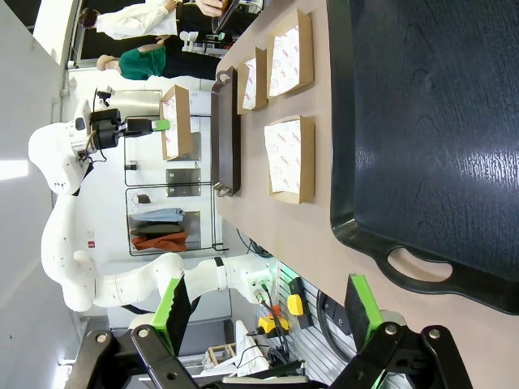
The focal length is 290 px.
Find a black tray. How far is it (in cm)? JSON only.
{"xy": [222, 156], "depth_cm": 100.2}
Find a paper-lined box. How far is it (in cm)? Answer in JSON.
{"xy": [290, 135], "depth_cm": 49.1}
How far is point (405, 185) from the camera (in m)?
0.291
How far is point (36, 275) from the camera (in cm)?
253.4
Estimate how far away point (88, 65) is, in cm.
326.8
